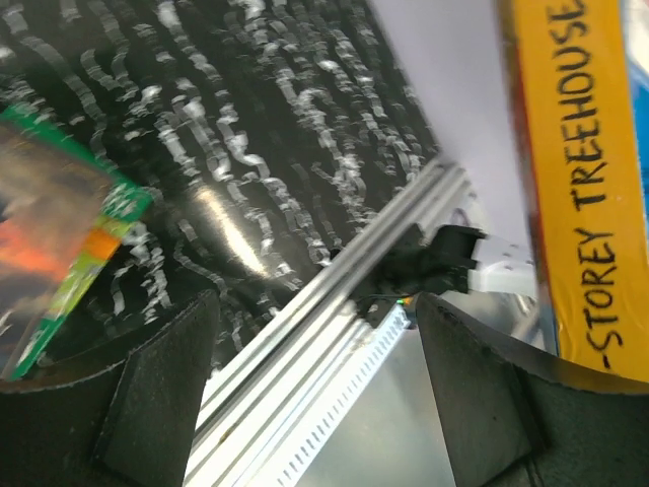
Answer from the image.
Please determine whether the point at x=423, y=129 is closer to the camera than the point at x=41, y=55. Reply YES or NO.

NO

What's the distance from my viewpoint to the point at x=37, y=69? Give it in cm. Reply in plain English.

The point at x=37, y=69 sits 35.8 centimetres from the camera.

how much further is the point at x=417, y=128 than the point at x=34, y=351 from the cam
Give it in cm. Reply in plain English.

Behind the point at x=34, y=351, at a greater camera distance, sits the point at x=417, y=128, by 41.4 centimetres.

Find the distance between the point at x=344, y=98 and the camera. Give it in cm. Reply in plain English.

The estimated depth of the point at x=344, y=98 from the camera is 61.3 centimetres.

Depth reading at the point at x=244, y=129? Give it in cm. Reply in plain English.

In this image, the depth of the point at x=244, y=129 is roughly 49.1 centimetres.

